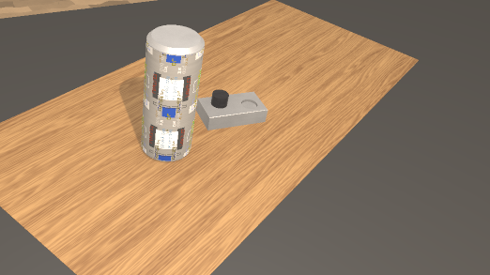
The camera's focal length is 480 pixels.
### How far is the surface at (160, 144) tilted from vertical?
0 deg

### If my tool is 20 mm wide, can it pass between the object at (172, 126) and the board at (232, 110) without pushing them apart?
Yep

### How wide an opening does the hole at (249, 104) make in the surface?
19 mm

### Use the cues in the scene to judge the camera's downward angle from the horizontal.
38 deg

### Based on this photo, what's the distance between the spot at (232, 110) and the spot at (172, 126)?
110 mm

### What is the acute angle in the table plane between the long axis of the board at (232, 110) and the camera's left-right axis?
25 deg

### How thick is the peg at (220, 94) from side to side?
19 mm

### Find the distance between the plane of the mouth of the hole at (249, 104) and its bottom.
3 mm

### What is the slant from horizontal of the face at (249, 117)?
89 deg

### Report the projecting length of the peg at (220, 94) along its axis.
13 mm

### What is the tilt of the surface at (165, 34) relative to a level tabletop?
0 deg

